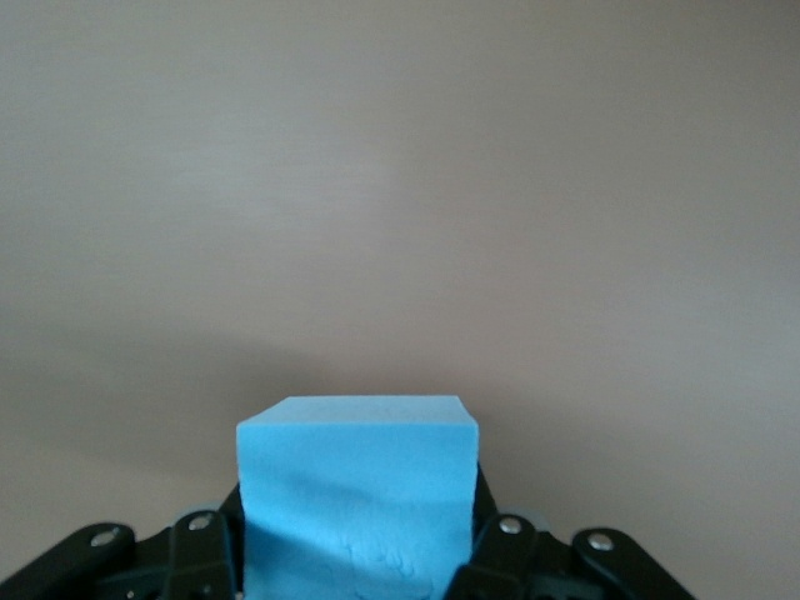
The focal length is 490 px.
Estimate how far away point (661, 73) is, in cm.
24.8
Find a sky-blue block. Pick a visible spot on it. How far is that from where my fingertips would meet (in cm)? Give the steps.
Where the fingertips would meet: pixel (371, 478), depth ≈ 16.4 cm
Sky-blue block: pixel (356, 481), depth ≈ 12.3 cm
Forward = object depth - fingertip depth = 12.3 - 16.4 = -4.1 cm
Right of the fingertips ≈ -0.1 cm
Down from the fingertips ≈ -1.4 cm
Distance = sqrt(forward^2 + right^2 + down^2) = sqrt((-4.1)^2 + (-0.1)^2 + (-1.4)^2) = 4.3 cm
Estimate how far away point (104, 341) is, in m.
0.229
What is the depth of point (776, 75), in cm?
25.3
